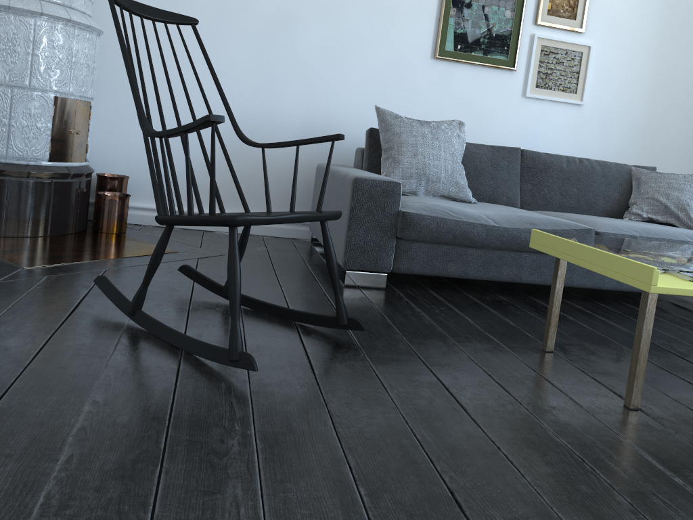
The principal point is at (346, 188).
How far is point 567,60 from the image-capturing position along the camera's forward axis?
3935 millimetres

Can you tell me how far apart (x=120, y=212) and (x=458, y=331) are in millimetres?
1898

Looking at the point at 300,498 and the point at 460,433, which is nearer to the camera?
the point at 300,498

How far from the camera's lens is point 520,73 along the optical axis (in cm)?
388

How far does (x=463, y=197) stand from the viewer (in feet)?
10.2

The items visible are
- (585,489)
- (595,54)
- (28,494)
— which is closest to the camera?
(28,494)

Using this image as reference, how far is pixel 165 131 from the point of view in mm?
1637

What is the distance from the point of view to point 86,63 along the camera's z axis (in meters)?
2.93

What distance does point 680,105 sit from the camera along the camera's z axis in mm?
4143

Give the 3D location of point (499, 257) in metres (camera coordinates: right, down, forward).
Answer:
(0.70, 0.31, 2.70)

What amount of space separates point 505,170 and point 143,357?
8.15ft

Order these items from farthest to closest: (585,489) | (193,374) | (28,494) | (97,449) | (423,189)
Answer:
(423,189) > (193,374) > (585,489) > (97,449) > (28,494)

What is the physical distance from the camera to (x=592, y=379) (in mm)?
1795

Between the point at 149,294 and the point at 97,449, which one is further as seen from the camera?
the point at 149,294

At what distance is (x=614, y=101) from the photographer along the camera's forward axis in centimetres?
404

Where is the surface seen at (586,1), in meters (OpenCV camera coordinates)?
(1.57, -1.23, 3.90)

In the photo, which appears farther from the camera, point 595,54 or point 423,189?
point 595,54

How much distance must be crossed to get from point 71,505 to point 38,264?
1.59 m

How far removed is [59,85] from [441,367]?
2.18 metres

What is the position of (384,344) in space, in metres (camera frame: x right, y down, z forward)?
(0.12, 0.49, 1.87)

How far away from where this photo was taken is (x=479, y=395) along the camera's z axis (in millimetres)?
1560

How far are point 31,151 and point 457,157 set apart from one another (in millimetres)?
2086

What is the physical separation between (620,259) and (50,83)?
98.4 inches
